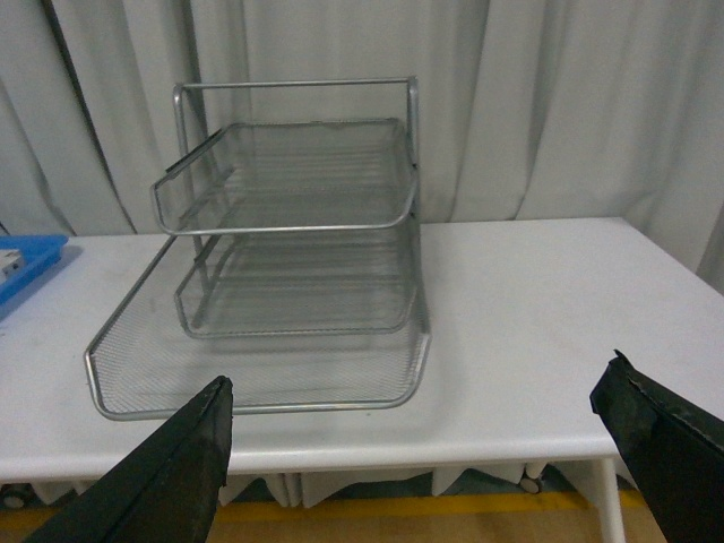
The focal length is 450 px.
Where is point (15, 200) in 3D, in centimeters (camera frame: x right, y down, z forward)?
(-53.8, -11.8, 69.1)

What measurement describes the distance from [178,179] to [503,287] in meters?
0.436

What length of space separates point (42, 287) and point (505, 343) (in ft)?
2.084

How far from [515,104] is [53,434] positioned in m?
0.710

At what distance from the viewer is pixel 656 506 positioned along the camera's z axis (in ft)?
0.277

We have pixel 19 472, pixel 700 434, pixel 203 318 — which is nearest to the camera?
pixel 700 434

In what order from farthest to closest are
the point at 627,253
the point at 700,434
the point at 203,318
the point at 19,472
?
the point at 627,253, the point at 203,318, the point at 19,472, the point at 700,434

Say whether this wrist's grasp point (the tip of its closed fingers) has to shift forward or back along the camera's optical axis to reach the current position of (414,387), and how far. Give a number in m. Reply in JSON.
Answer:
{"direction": "forward", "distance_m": 0.247}

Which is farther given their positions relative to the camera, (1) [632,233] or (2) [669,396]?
(1) [632,233]

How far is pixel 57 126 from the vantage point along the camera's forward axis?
64.9 centimetres

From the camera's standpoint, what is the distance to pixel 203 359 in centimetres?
49.8

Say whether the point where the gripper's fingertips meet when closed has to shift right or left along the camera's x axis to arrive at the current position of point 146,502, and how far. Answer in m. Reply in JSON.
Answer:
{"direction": "left", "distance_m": 0.040}

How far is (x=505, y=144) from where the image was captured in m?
0.709

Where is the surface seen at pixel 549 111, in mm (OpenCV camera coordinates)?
(274, -243, 658)

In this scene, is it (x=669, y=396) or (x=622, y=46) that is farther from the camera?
(x=622, y=46)

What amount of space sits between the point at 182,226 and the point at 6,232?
1.684ft

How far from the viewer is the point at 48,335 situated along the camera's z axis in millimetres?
548

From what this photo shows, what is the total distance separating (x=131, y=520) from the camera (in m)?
0.064

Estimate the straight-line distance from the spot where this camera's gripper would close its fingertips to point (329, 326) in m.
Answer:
0.455

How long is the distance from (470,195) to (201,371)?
0.512m

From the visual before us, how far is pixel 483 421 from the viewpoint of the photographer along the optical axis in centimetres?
42.6

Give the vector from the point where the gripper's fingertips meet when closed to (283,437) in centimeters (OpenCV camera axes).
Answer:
(-8.1, 12.5, 31.4)

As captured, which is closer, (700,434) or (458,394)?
(700,434)

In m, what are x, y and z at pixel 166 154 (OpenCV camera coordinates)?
(-0.288, -0.181, 0.661)

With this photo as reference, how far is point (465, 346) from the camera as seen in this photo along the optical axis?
1.710 feet

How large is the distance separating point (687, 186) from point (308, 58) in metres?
0.602

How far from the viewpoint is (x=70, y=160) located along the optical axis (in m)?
0.677
